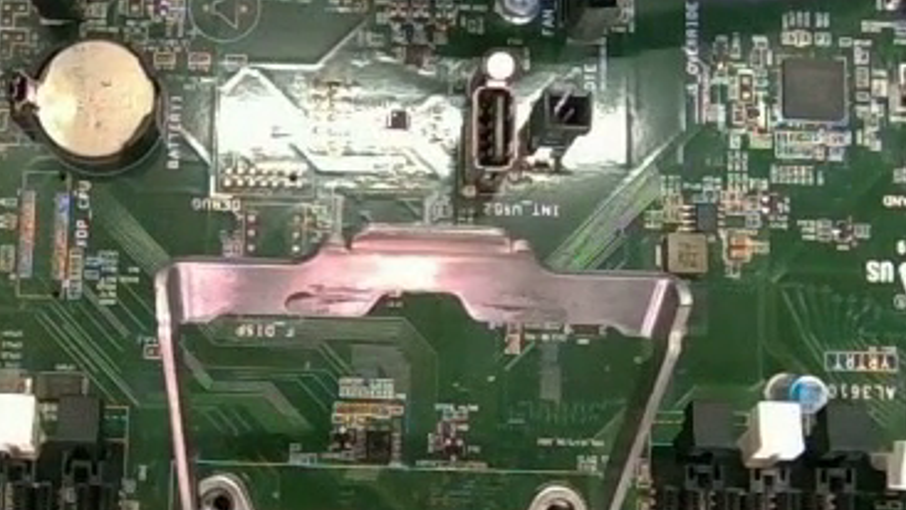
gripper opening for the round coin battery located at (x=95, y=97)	0.02 metres
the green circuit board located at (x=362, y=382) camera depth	0.16 metres
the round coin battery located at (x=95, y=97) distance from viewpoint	0.16 metres
